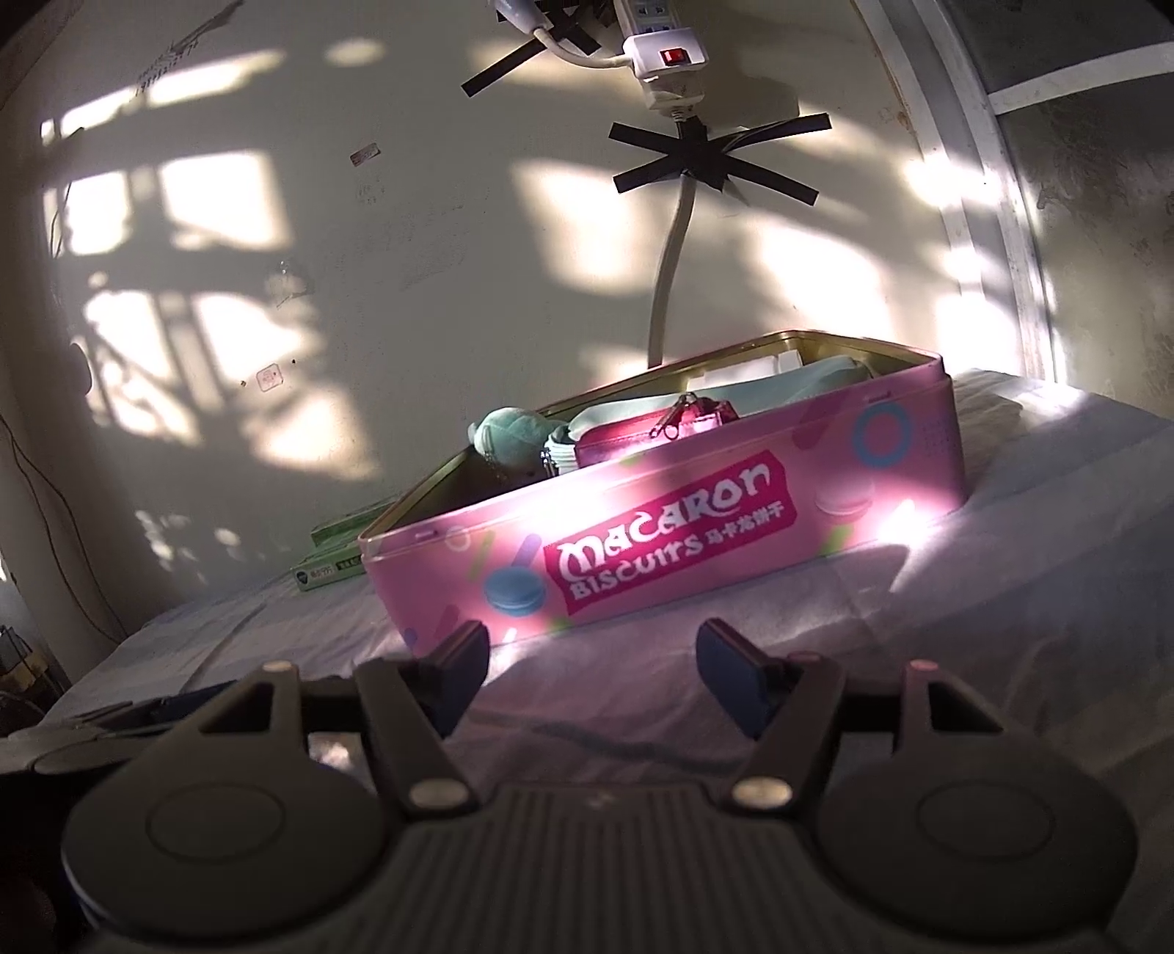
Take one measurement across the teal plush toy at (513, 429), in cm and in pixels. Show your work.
Real span: about 4.8 cm
Endpoints: (501, 467), (521, 409)
Span in pixels = sqrt((521 - 501)^2 + (467 - 409)^2) = 61 px
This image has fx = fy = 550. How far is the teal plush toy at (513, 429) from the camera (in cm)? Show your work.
Distance from the camera = focal length * real span / span in pixels = 550 * 4.8 / 61 = 43.3 cm
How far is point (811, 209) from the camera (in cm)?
45.3
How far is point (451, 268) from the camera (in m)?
0.478
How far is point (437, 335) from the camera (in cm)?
50.2
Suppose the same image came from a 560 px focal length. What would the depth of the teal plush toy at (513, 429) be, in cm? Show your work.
Distance from the camera = focal length * real span / span in pixels = 560 * 4.8 / 61 = 44.1 cm
